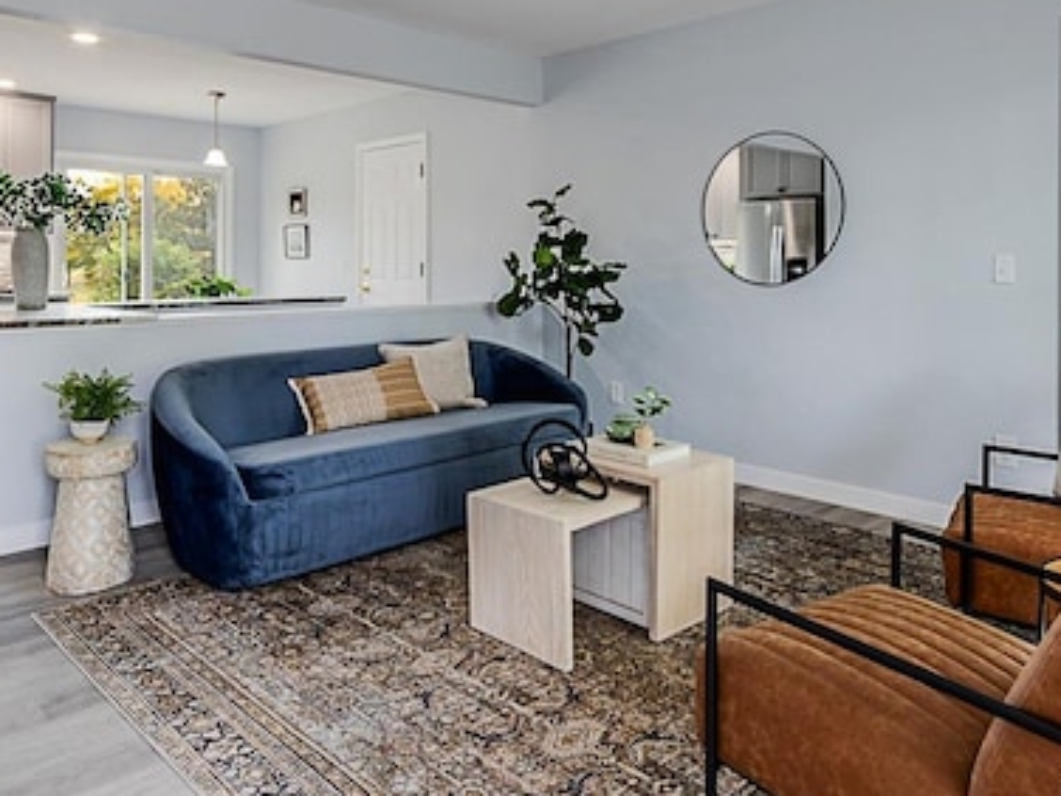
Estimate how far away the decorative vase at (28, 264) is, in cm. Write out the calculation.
Endpoints: (30, 226), (30, 311)
Real span ≈ 38.3 cm
Span in pixels = 311 - 226 = 85 px
Focal length ≈ 880 px
Distance = focal length * real span / span in pixels = 880 * 38.3 / 85 = 396.5 cm
